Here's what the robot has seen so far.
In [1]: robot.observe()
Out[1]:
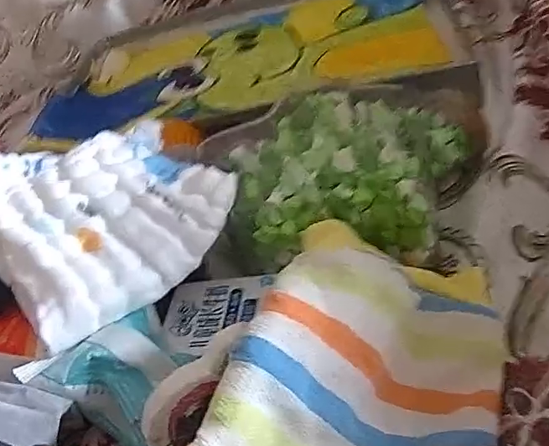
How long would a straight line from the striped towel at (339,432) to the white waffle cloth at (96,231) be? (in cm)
~15.5cm
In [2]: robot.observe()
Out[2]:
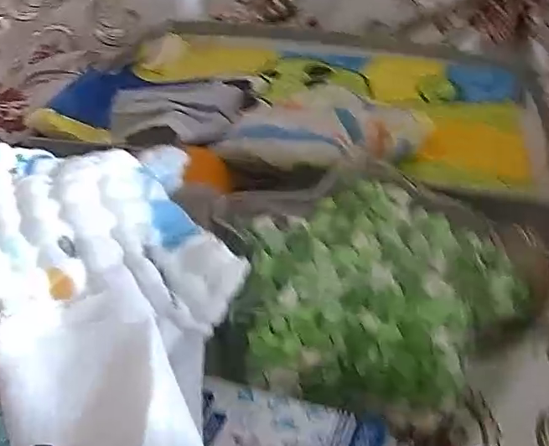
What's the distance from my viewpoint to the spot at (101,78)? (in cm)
~48.4cm
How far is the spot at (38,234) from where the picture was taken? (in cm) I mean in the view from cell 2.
~24.1cm
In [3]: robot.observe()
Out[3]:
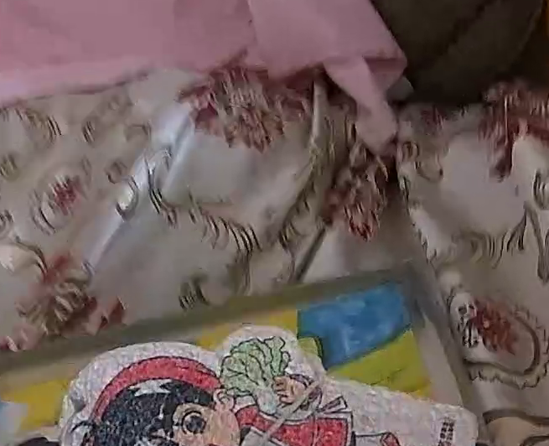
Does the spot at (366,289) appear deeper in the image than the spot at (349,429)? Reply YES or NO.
YES
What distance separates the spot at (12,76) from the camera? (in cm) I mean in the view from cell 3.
~67.2cm
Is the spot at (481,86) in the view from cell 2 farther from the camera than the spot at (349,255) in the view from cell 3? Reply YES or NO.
YES
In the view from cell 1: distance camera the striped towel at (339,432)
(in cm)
~22.1cm
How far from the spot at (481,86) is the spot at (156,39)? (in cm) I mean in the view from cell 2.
~31.0cm
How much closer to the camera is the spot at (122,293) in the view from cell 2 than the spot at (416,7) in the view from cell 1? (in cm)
34.5cm
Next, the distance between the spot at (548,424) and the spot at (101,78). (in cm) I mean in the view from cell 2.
~40.9cm
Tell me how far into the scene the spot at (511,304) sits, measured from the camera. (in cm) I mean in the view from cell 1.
~29.1cm
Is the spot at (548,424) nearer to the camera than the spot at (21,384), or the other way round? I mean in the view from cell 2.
the spot at (21,384)
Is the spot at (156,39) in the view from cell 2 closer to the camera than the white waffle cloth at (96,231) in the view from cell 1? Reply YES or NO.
NO
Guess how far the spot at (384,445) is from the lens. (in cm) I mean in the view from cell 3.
~11.3cm
